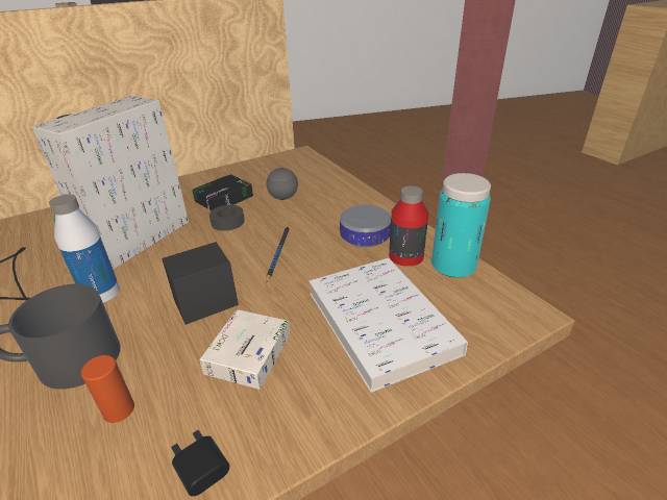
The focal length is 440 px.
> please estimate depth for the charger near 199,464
0.399 meters
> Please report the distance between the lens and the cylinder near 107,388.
0.432 meters
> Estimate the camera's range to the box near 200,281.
0.556 meters
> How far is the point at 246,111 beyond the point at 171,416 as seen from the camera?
0.600 meters
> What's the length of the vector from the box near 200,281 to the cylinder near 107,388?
0.165 meters
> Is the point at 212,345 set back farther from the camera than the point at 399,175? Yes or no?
no
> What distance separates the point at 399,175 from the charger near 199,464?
2.312 meters
